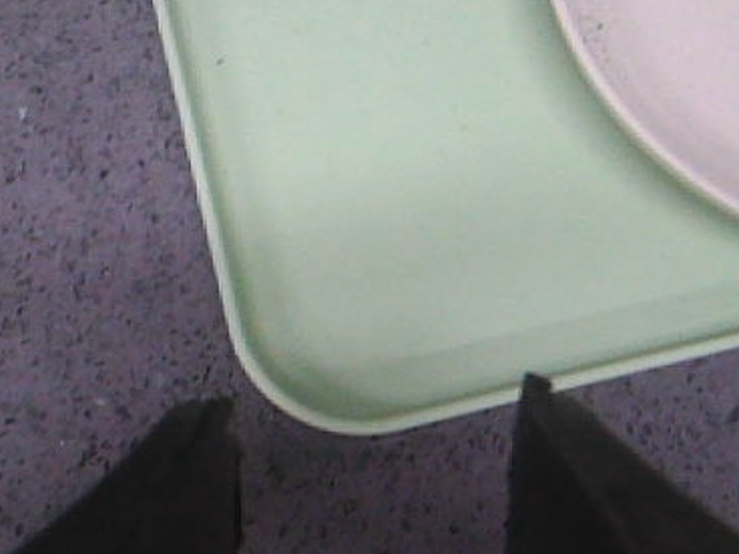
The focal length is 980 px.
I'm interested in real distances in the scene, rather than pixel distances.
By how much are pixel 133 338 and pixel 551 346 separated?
0.361ft

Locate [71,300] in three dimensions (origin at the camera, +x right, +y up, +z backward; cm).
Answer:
(-7.8, -0.6, -25.8)

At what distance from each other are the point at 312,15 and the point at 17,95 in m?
0.087

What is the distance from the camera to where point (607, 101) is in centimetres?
25.6

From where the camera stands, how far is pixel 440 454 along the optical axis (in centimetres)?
25.4

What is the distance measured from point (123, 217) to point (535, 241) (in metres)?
0.113

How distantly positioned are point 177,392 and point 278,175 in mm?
65

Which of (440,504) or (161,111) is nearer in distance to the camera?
(440,504)

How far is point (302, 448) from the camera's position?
0.252 metres

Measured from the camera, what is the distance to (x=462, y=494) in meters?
0.252

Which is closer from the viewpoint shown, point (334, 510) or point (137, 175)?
point (334, 510)

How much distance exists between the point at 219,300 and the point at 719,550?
0.193 m

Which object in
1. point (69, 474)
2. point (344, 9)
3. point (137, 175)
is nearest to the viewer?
point (69, 474)

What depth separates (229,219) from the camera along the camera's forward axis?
0.866 ft

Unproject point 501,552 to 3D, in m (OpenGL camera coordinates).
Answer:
(0.033, -0.068, -0.249)

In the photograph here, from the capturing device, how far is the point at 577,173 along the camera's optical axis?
0.919 feet

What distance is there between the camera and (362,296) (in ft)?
0.867

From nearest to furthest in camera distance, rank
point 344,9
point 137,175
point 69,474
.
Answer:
point 69,474 → point 137,175 → point 344,9

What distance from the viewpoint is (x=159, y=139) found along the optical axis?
274 millimetres

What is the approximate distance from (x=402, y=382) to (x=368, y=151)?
0.218 ft

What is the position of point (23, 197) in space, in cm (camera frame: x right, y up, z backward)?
(-9.3, 2.1, -26.5)

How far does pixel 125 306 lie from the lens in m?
0.259

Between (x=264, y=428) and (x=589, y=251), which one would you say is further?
(x=589, y=251)
